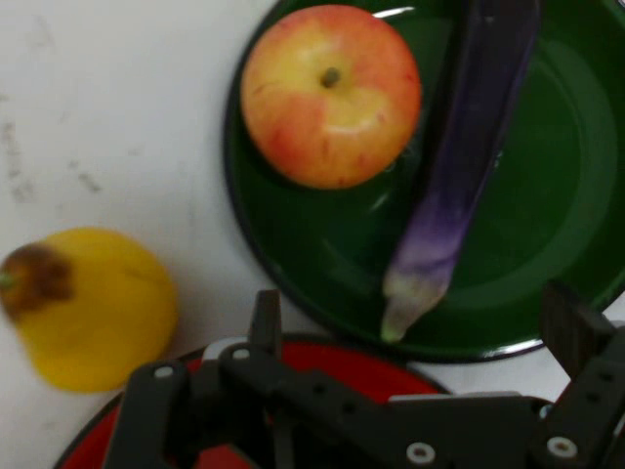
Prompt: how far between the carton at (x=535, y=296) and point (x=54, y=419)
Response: The camera can't see the carton from here.

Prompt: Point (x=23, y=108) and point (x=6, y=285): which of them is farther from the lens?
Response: point (x=23, y=108)

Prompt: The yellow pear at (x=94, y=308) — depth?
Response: 24 cm

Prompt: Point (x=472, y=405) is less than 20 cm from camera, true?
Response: yes

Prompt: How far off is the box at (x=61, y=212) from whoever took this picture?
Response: I can't tell, because I don't see any box.

